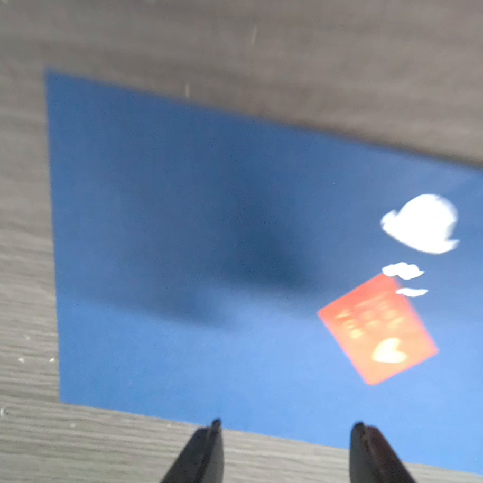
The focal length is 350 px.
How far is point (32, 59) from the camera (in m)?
0.093
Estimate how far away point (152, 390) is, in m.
0.133
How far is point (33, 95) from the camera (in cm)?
9.6
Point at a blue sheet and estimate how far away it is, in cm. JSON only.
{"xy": [215, 213], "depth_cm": 10.8}
